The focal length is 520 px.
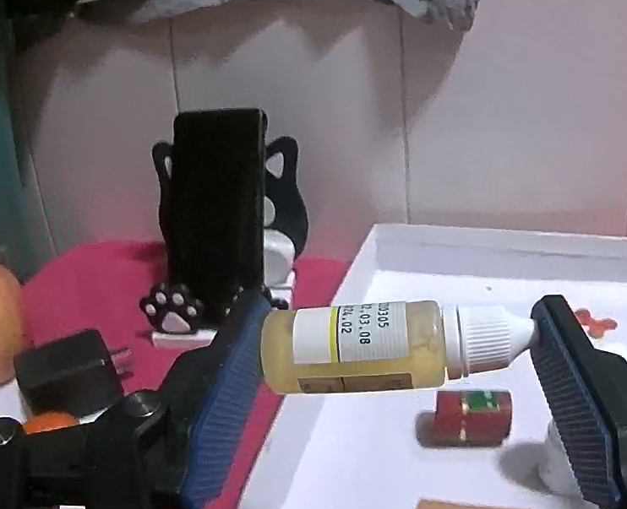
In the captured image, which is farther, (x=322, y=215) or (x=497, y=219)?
(x=322, y=215)

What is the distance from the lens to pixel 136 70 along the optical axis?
1.401 feet

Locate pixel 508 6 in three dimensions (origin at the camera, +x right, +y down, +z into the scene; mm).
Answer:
(142, -184, 337)

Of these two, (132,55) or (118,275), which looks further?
(118,275)

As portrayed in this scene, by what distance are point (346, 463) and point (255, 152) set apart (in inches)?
8.86

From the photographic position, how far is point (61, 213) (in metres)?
0.521

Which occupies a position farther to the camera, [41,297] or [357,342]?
[41,297]

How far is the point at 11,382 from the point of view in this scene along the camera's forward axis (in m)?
0.331

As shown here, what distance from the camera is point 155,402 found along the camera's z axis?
83 mm

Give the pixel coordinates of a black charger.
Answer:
(68,371)

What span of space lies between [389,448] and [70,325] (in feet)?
0.888

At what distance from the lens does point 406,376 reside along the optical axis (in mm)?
106

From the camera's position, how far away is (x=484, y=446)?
0.868 ft

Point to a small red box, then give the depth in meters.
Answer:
(466, 418), 0.256 meters

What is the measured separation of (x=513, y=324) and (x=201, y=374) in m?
0.063

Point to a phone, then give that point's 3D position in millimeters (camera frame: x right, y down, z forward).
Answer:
[220,219], at (-68, -24, 376)

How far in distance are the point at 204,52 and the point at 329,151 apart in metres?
0.136

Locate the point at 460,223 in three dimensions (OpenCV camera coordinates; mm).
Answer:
(123, -25, 426)

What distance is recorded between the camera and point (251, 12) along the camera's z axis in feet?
1.256

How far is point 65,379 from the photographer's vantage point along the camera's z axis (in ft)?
0.954
